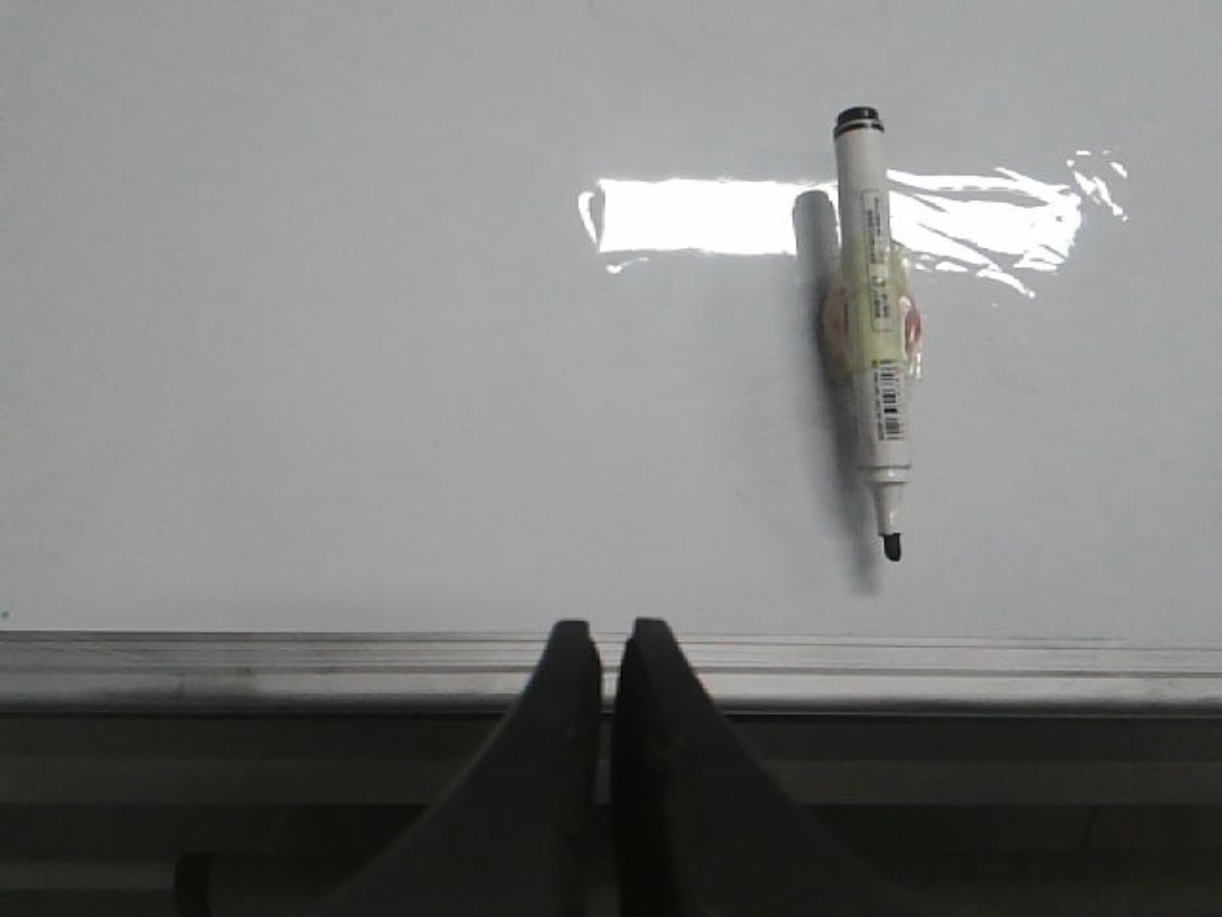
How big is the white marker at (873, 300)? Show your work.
Real span ≈ 13.9 cm
Endpoints: (860, 107), (891, 559)
Apparent span = √((891 - 860)² + (559 - 107)²) = 453 px
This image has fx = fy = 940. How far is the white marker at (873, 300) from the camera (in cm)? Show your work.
Distance = focal length · real span / apparent span = 940 · 13.9 / 453 = 28.8 cm
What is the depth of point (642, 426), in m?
0.290
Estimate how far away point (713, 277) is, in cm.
30.5
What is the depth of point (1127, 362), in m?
0.310
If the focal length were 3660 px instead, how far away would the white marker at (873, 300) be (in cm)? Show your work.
Distance = focal length · real span / apparent span = 3660 · 13.9 / 453 = 112.3 cm
